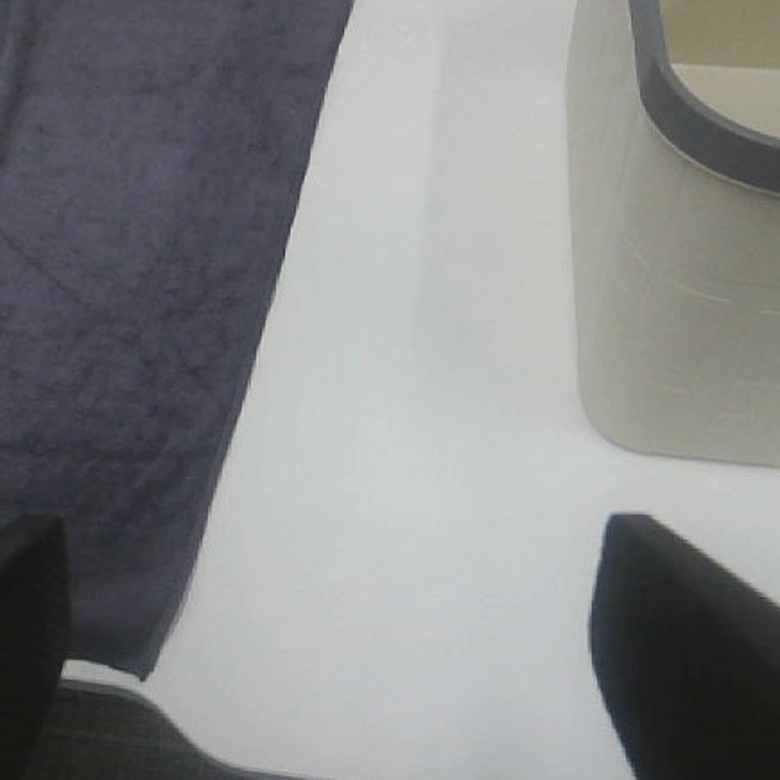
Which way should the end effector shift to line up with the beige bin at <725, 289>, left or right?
right
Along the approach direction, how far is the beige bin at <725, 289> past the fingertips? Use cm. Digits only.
21.7
